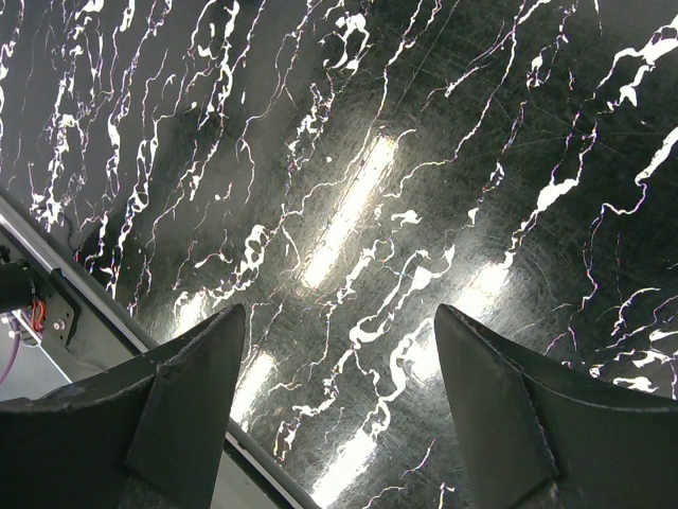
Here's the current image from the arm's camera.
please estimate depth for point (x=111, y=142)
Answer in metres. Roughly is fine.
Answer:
0.45 metres
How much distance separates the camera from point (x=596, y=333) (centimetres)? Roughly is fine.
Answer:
28 centimetres
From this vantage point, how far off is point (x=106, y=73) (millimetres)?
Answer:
439 millimetres
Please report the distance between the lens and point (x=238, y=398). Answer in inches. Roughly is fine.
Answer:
17 inches
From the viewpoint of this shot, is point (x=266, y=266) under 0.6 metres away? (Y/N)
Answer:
Y
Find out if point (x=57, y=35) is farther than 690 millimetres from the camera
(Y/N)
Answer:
N
